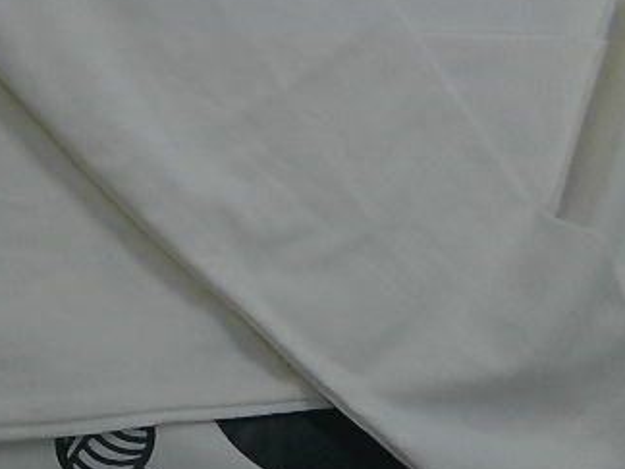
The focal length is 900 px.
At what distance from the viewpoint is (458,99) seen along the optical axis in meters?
0.379

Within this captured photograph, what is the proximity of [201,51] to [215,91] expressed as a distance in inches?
0.58

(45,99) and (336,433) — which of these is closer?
(45,99)

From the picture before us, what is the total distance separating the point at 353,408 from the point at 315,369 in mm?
22

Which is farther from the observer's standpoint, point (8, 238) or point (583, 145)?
point (583, 145)

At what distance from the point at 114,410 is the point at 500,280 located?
0.180 meters

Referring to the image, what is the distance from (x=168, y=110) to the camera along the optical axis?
297 millimetres

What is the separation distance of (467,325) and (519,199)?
0.063 metres

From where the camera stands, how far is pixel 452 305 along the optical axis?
364 millimetres

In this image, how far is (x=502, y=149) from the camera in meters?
0.391

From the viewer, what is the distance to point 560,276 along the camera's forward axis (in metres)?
0.403

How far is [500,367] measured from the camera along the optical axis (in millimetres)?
375

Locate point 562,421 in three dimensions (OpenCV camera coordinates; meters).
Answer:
(0.104, 0.079, 0.394)

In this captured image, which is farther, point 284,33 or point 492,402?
point 492,402

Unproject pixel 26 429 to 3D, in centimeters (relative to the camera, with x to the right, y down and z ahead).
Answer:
(-8.4, 5.7, 25.5)

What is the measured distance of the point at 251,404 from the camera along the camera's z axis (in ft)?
0.987

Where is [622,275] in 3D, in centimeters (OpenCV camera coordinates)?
(13.9, 1.8, 42.9)

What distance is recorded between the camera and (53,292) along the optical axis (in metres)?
0.265

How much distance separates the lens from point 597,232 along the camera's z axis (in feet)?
1.384

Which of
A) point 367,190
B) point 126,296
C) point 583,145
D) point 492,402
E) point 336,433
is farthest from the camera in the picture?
point 583,145

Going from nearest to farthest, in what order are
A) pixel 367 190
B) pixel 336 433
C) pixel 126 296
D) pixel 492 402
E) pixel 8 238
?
pixel 8 238
pixel 126 296
pixel 336 433
pixel 367 190
pixel 492 402

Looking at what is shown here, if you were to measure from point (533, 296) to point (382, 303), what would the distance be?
0.083 meters

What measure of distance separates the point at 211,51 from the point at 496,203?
143 millimetres
